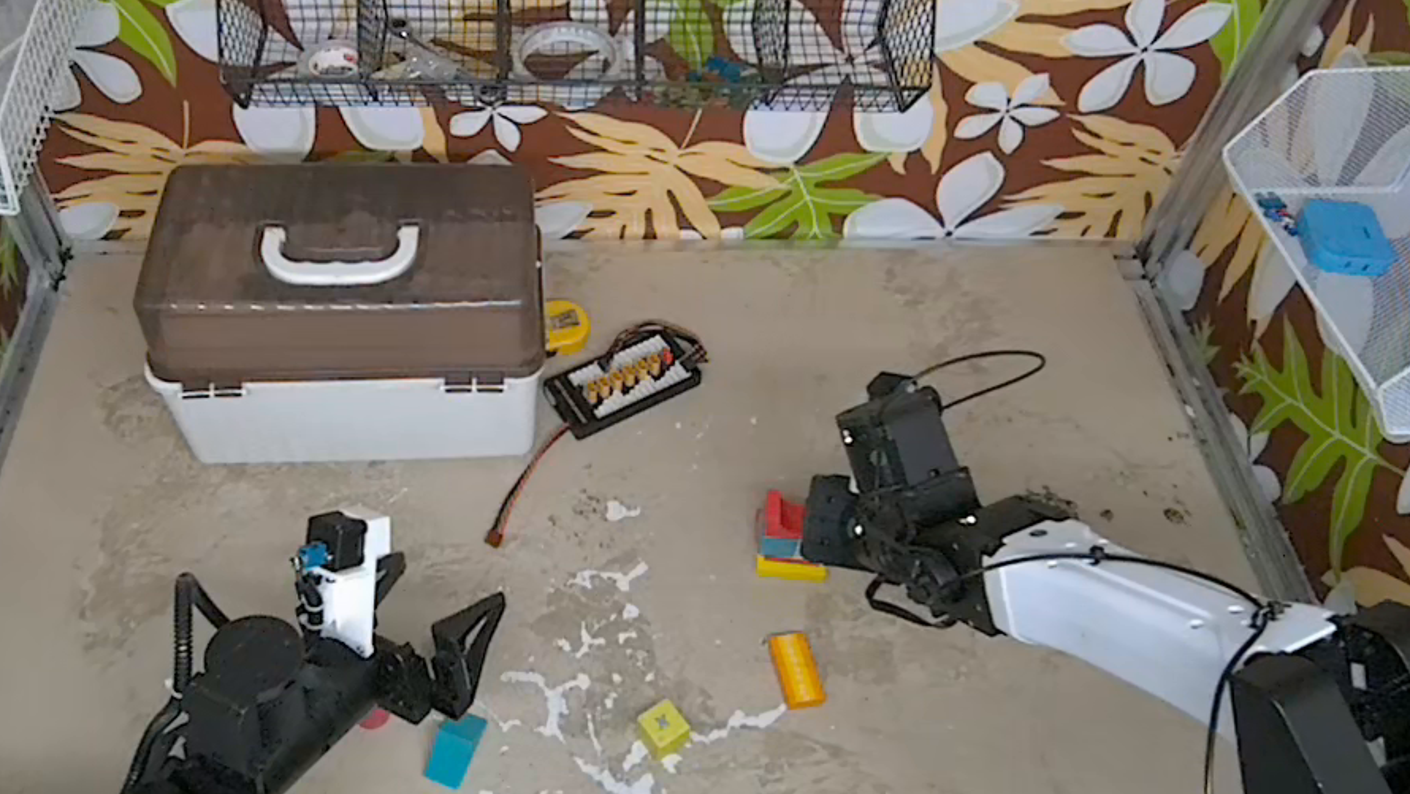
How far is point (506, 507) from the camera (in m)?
1.026
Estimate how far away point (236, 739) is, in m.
0.641
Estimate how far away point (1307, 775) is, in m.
0.457
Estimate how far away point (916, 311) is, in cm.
118.6
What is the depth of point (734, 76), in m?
0.985
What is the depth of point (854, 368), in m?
1.125
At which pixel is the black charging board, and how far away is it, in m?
(648, 363), 1.110 m
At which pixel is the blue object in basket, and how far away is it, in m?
(1345, 236), 0.876 m
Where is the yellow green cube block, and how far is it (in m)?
(663, 726), 0.876 m
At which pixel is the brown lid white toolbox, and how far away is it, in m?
(352, 316), 0.891 m
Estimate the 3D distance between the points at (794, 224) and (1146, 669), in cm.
75.1
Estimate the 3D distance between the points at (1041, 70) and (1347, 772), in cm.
79.3
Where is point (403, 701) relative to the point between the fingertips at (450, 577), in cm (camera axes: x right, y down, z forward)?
-2.5, 6.6, -8.0
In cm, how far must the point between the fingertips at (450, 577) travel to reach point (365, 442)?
22.5
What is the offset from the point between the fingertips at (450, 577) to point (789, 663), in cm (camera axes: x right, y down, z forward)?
26.4, 8.4, 8.7
